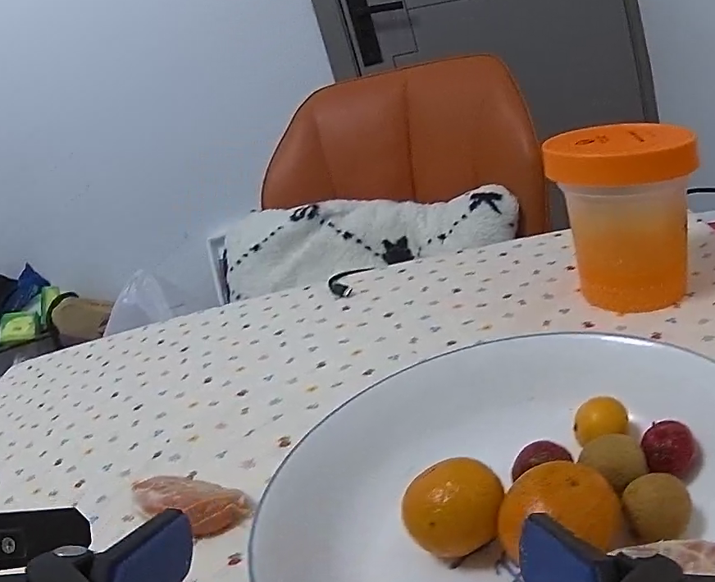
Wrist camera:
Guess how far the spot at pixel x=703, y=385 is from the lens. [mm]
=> 227 millimeters
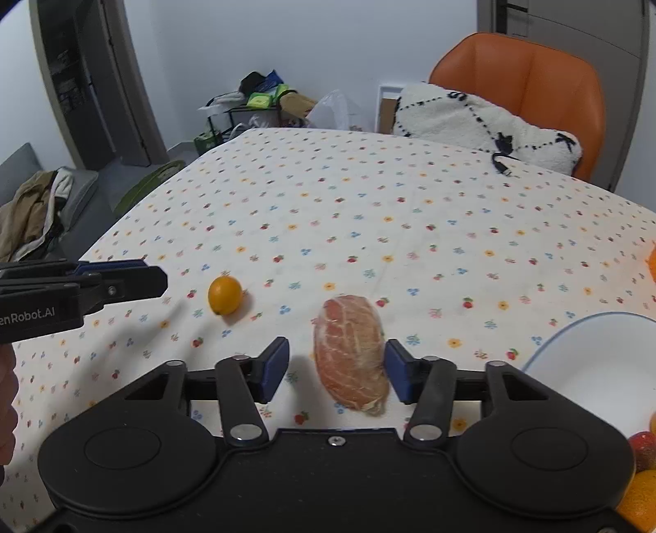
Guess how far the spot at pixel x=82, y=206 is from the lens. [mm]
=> 996 millimeters
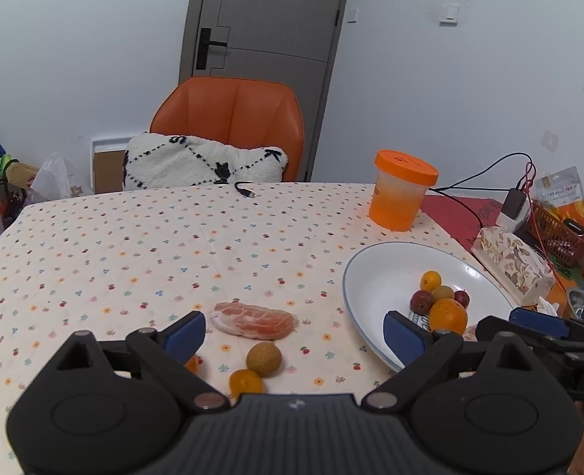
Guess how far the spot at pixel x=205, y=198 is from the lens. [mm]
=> 434 millimeters
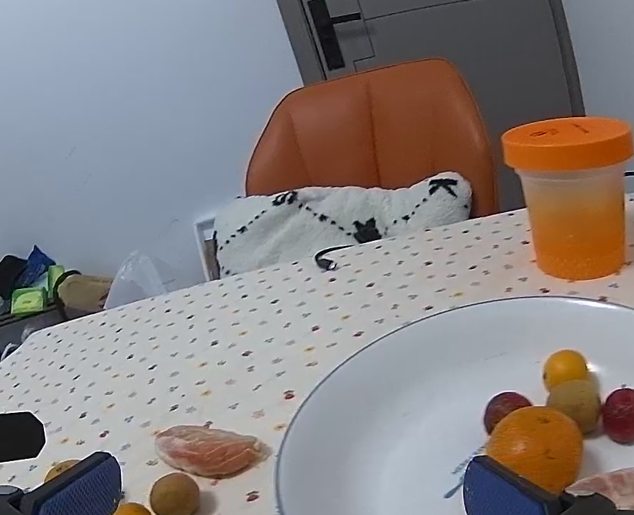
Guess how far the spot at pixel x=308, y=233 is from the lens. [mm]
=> 898 millimeters
